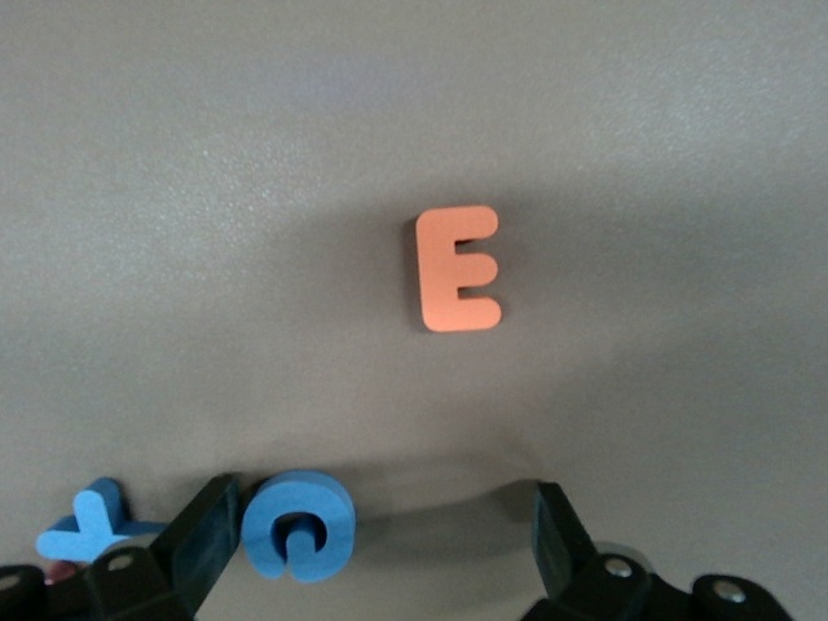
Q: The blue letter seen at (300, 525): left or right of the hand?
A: Left
